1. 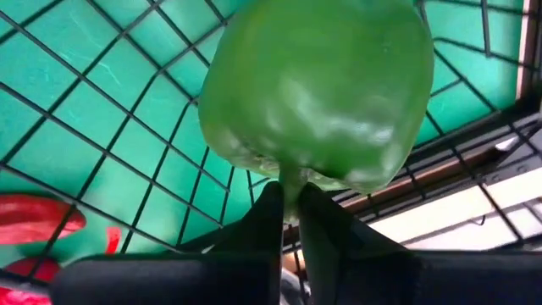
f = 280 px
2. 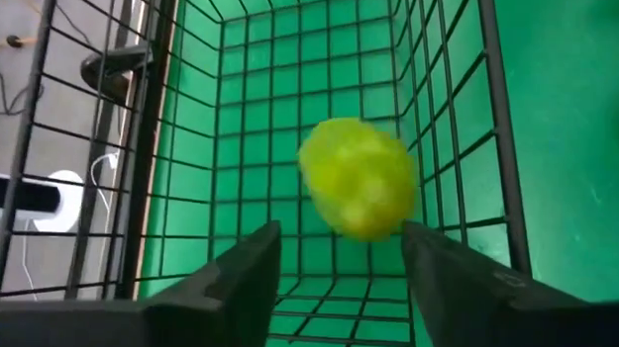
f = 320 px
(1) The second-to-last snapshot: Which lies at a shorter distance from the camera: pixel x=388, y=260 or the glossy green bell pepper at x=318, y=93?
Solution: pixel x=388, y=260
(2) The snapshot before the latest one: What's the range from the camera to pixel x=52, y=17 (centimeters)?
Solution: about 15.5 cm
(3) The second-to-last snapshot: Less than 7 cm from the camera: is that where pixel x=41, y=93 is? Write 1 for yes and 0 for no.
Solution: 0
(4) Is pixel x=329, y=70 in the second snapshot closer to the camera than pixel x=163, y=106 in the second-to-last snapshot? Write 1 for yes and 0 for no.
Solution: 0
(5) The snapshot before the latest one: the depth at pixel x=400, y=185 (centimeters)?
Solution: about 28.3 cm
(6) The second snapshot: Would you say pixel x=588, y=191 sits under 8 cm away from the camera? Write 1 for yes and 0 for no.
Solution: 0
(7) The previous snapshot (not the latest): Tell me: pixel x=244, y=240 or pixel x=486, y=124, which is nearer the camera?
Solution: pixel x=244, y=240
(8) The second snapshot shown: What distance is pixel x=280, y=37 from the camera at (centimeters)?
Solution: about 28.3 cm
